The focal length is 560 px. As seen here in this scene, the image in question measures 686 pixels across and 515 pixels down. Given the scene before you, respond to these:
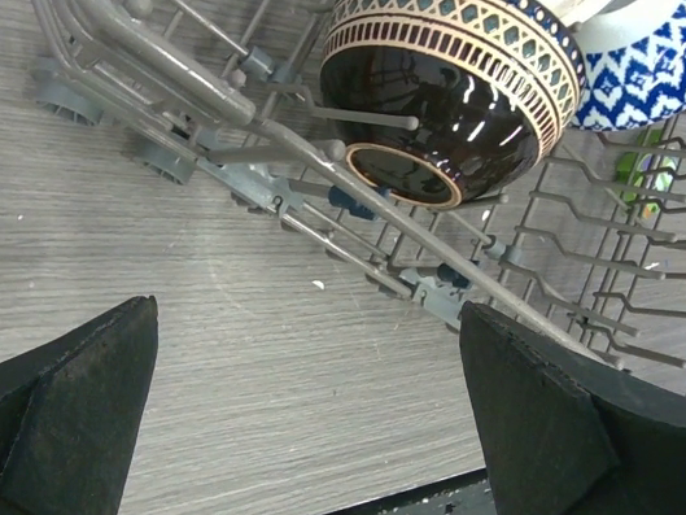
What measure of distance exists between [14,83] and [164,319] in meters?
0.126

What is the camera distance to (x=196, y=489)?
0.984ft

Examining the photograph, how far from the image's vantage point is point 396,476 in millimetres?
383

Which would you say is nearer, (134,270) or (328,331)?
(134,270)

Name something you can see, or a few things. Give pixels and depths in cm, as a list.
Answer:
- dark brown bowl [468, 83]: 19.4 cm

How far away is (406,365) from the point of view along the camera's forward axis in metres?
0.375

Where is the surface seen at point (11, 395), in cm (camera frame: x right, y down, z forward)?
(-4.8, 2.0, 7.9)

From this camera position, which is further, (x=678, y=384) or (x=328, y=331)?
(x=678, y=384)

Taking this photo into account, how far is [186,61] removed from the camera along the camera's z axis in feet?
0.369

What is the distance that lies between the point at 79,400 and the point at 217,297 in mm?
194

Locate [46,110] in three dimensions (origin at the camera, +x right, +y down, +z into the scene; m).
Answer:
(-0.129, -0.063, 0.233)

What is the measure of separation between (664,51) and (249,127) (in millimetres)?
261

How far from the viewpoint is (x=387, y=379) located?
1.202ft

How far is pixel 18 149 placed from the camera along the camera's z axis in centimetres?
23.0

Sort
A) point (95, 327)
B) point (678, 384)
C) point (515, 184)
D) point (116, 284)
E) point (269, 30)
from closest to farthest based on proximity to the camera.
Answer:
1. point (95, 327)
2. point (116, 284)
3. point (269, 30)
4. point (515, 184)
5. point (678, 384)

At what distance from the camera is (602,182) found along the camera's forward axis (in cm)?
45.9

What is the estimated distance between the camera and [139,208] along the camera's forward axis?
262 millimetres

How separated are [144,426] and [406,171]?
0.593 feet
